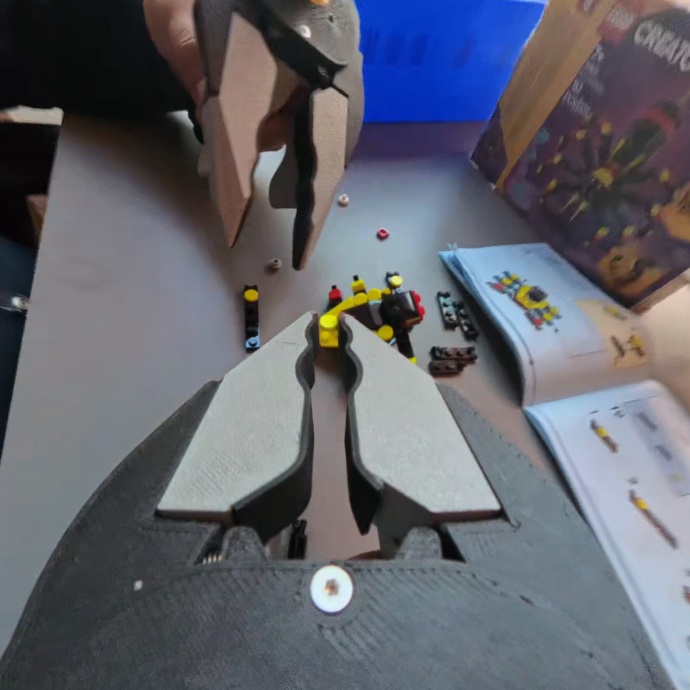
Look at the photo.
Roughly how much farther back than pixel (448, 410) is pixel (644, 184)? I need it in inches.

5.7 in

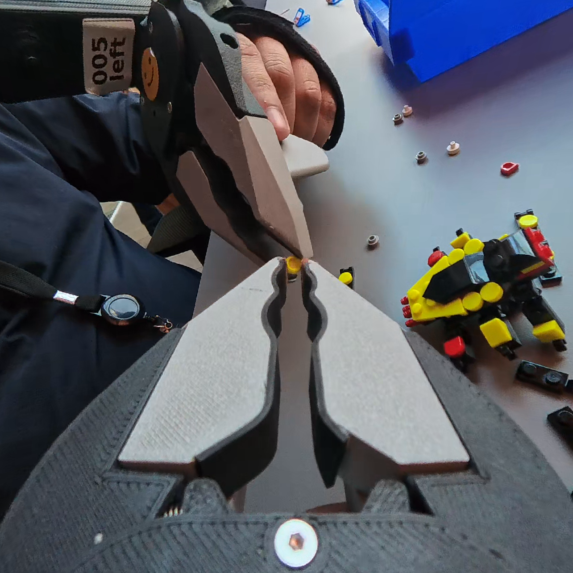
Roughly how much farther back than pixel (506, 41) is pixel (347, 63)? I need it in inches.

5.1 in

